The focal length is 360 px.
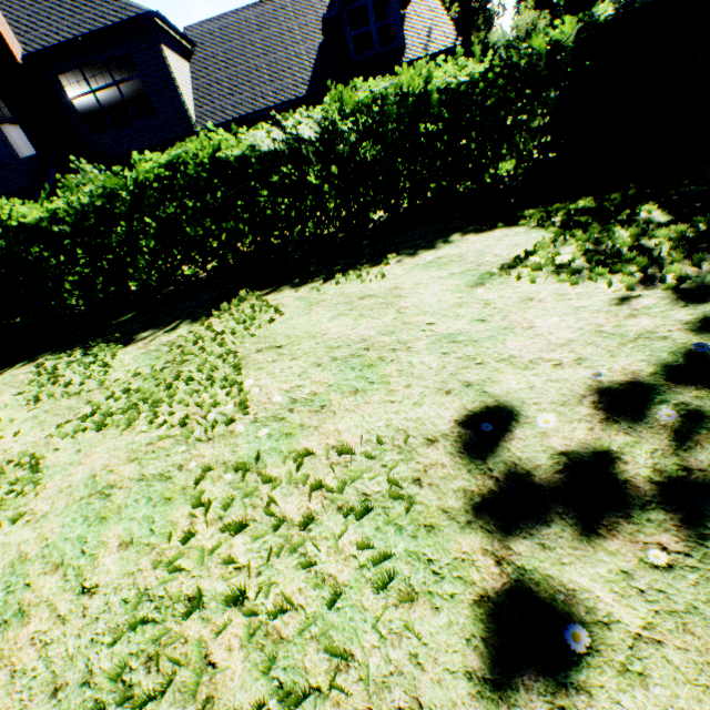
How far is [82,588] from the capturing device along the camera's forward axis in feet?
6.72

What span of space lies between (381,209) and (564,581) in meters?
6.43

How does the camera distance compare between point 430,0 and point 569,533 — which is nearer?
point 569,533

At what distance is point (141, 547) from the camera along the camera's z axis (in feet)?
7.09

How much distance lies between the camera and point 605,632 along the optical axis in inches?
49.2

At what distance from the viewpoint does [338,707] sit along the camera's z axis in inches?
52.4

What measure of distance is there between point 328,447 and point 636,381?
1924 mm

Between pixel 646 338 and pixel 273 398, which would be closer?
pixel 646 338

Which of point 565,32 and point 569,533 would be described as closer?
point 569,533

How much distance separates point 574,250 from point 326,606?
13.3 ft

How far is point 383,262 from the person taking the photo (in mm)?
5094

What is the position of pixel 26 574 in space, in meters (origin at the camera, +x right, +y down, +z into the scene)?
(-2.07, 1.38, 2.24)

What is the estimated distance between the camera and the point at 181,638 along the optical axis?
1688 mm

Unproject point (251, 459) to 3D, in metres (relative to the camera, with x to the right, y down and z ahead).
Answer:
(-0.74, 0.75, 2.53)

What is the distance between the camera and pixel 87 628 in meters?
1.85

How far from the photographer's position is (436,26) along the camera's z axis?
13609 millimetres

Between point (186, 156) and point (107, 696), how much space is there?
6.64 m

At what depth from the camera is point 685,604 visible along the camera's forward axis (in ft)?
4.09

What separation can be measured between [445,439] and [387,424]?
0.42m

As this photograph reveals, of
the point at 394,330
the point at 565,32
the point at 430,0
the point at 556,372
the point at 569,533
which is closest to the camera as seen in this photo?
the point at 569,533

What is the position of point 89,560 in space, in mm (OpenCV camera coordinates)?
(-1637, 1268, 2188)

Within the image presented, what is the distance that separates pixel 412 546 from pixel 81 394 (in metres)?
4.81

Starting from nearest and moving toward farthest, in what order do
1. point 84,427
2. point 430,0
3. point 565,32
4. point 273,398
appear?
point 273,398, point 84,427, point 565,32, point 430,0
